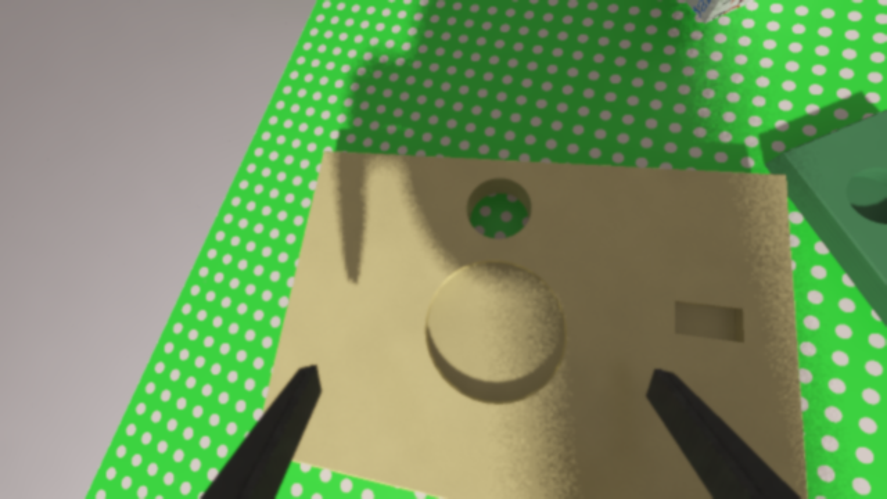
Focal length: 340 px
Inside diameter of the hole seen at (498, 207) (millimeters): 25 mm
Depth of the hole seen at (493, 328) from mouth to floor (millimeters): 5 mm
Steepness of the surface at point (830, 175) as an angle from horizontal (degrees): 0°
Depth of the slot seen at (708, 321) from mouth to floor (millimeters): 4 mm
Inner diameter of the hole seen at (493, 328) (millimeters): 50 mm
